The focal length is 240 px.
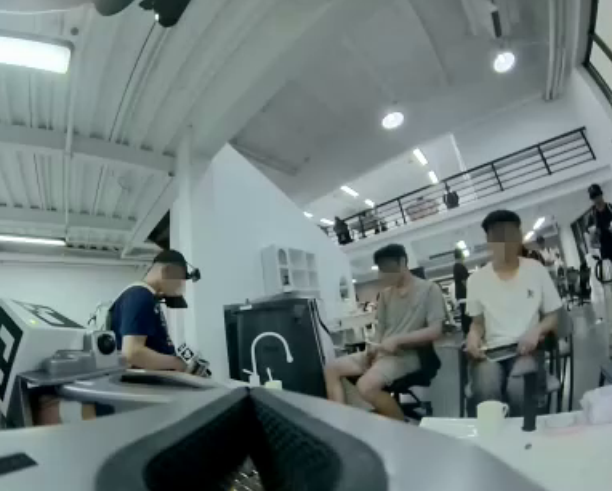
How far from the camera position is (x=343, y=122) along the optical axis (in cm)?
605.6

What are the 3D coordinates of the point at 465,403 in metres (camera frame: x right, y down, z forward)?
(0.806, 0.727, 0.963)

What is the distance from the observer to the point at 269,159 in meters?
6.904

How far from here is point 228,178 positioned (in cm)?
324.2

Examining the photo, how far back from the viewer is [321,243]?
15.865 feet

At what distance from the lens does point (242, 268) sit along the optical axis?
2.934 metres

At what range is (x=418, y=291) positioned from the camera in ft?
5.211

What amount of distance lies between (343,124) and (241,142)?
2.701m

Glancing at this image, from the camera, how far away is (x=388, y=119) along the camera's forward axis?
5.278 metres

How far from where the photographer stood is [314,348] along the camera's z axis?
163.1 centimetres

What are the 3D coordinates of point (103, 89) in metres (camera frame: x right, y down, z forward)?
(-1.351, -1.161, 1.181)

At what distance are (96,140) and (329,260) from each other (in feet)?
13.585

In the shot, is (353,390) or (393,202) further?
(393,202)

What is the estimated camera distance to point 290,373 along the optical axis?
57.89 inches

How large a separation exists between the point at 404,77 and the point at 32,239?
762.7 centimetres

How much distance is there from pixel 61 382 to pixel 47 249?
5053 millimetres

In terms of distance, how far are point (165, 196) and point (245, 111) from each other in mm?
1360

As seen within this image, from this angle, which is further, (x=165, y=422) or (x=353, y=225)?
(x=353, y=225)

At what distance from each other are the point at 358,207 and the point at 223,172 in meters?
5.095

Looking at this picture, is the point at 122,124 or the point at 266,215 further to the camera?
the point at 266,215

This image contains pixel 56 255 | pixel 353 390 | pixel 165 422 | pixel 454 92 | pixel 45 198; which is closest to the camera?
pixel 165 422

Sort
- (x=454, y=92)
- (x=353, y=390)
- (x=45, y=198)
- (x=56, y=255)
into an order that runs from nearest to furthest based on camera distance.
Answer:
(x=353, y=390) < (x=45, y=198) < (x=56, y=255) < (x=454, y=92)

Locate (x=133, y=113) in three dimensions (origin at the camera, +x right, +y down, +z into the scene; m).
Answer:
(-1.297, -1.091, 1.487)
